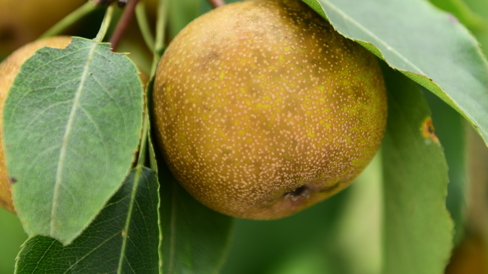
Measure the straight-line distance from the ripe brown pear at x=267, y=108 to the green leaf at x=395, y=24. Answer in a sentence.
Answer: A string stretched from the ripe brown pear at x=267, y=108 to the green leaf at x=395, y=24 would measure 4.7 cm.
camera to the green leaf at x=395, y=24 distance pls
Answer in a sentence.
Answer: Looking through the camera, the green leaf at x=395, y=24 is about 24.8 cm away.
